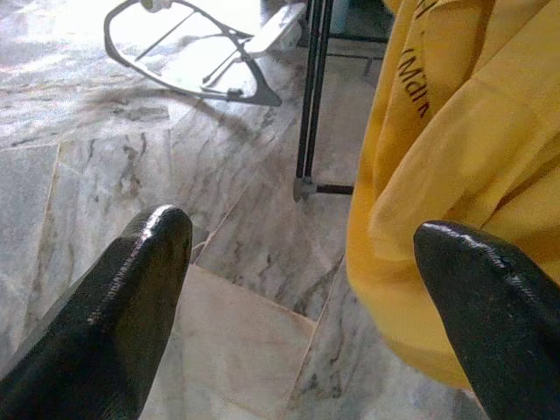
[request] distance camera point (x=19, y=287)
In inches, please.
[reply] 28.7 inches
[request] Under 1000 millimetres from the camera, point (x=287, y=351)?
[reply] yes
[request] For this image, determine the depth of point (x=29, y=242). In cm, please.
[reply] 78.8 centimetres
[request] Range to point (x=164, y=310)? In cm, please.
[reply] 7.9 centimetres
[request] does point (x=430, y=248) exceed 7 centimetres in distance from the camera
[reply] yes
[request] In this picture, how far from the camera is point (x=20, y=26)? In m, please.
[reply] 1.275 metres
